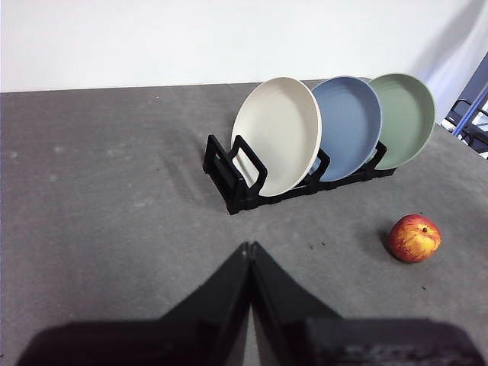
Tool tip moves 910 millimetres along its heading. Still short of the low black pronged plate rack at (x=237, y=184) afterwards? Write 1 for yes and 0 for no.
Answer: 0
What's the sideways correction so the jaws line up with the low black pronged plate rack in mm? Roughly is fine. Digits only. Positive means right.
Answer: -19
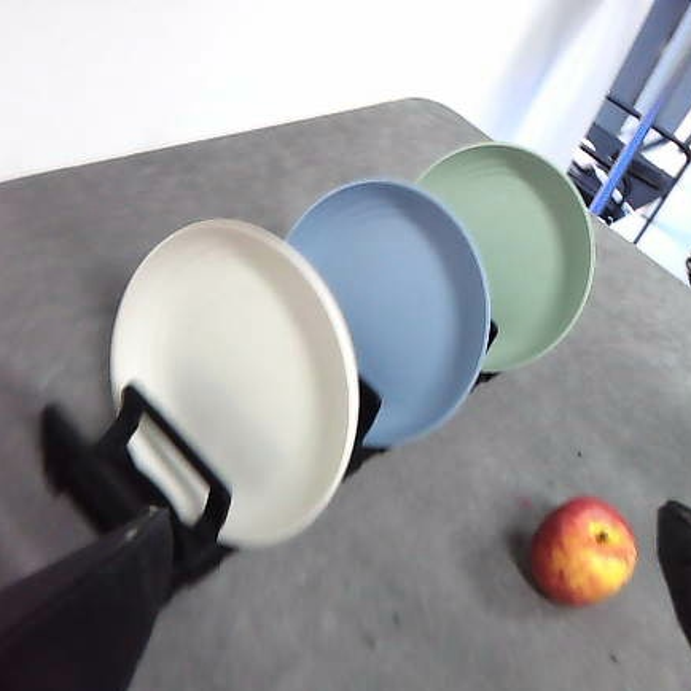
Tool tip moves 220 millimetres along its heading. Still short of the blue plate at (x=397, y=304) afterwards? Write 1 for yes and 0 for no.
Answer: 1
What's the sideways correction so the jaws line up with the yellow plate at (x=231, y=381) in mm? Roughly is fine. Digits only. Count right as positive.
Answer: -125
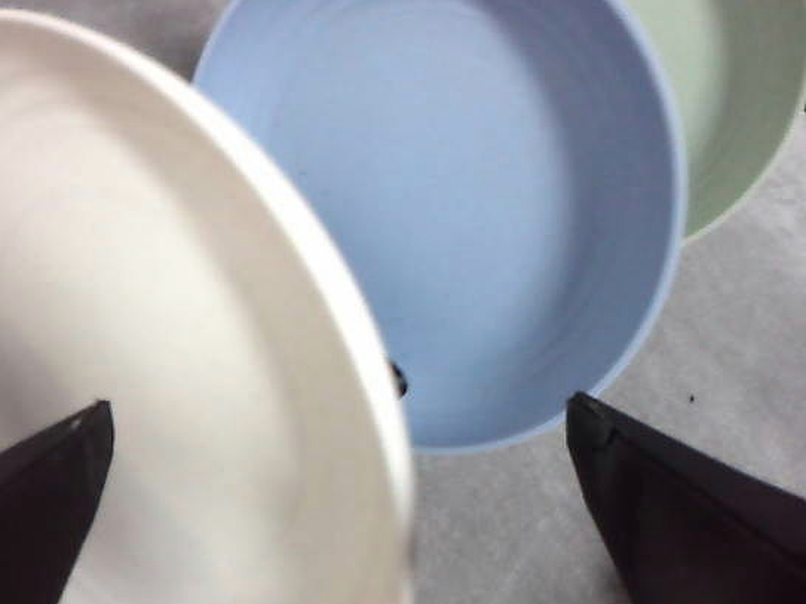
Tool tip moves 110 millimetres along its heading. Still short of the yellow plate at (x=107, y=342) afterwards? Write 1 for yes and 0 for no.
Answer: 0
What's the sideways correction so the jaws line up with the pale green plate at (x=732, y=61) in mm? Roughly is fine. Digits only. Count right as positive.
Answer: 182
